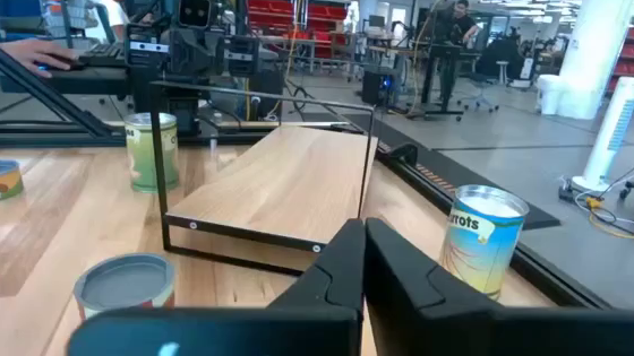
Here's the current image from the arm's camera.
Is the spot at pixel x=562, y=11 or the spot at pixel x=130, y=192 the nearer one? Answer: It looks like the spot at pixel x=130, y=192 is nearer.
Is the spot at pixel x=522, y=171 or the spot at pixel x=625, y=100 the nearer one? Answer: It looks like the spot at pixel x=625, y=100 is nearer.
Is the spot at pixel x=336, y=344 or the spot at pixel x=67, y=332 the nearer one? Answer: It looks like the spot at pixel x=336, y=344 is nearer.
For the log: distance between the spot at pixel x=336, y=344 and the spot at pixel x=562, y=11? Answer: About 556.2 cm apart.
please estimate depth for the spot at pixel x=325, y=192 Answer: Estimated at 46.1 cm.
Distance from the spot at pixel x=325, y=192 to the spot at pixel x=625, y=100? Answer: Looks like 309.8 cm.
